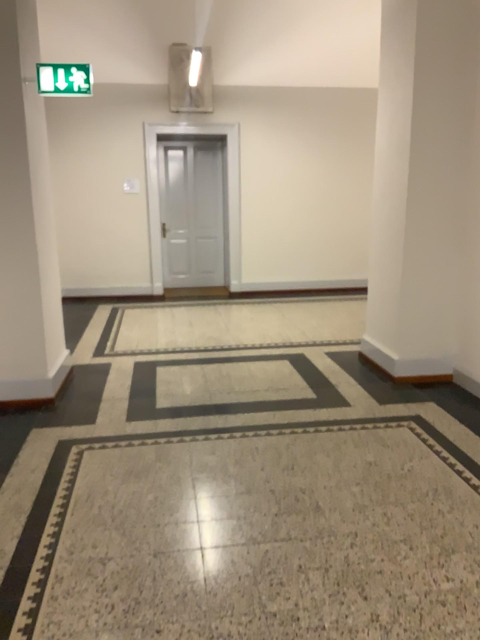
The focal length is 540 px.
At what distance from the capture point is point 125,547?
232 centimetres

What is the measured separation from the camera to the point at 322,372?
4.55 metres

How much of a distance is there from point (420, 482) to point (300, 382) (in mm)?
1577

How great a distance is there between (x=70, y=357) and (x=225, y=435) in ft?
6.00

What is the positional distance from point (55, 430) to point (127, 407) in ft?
1.76

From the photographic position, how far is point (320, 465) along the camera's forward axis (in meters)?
3.02

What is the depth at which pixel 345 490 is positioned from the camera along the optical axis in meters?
2.76

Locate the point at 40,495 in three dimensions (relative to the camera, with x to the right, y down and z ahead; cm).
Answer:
(-101, 92, 272)

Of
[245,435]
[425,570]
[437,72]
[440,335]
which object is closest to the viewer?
[425,570]

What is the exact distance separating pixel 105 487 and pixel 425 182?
3076mm

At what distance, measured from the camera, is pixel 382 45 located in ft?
14.3

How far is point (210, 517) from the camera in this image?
8.30 ft

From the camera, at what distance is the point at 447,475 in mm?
2904

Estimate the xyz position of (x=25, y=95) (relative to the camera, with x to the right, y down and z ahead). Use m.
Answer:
(-1.42, -1.44, 3.56)

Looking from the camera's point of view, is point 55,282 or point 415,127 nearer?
point 415,127

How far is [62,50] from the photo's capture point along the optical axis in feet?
14.4

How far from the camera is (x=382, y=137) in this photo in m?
4.36

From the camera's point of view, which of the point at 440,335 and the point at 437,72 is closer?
the point at 437,72

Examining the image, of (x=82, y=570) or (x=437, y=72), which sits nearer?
(x=82, y=570)

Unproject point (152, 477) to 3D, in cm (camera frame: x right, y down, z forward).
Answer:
(-46, 88, 289)

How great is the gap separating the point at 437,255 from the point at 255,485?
240 cm

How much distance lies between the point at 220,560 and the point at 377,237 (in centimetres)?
305

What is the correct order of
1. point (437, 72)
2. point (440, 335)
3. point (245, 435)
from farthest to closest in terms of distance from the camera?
point (440, 335) → point (437, 72) → point (245, 435)
